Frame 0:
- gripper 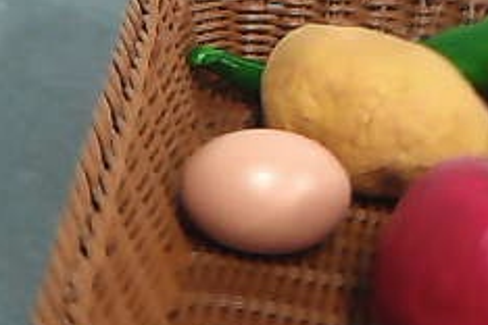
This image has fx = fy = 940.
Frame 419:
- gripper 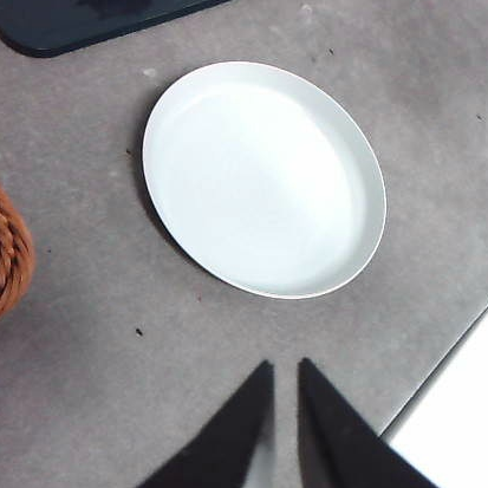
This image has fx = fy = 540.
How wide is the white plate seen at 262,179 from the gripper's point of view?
Roughly 0.188 metres.
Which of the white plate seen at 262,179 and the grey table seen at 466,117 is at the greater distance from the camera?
The grey table.
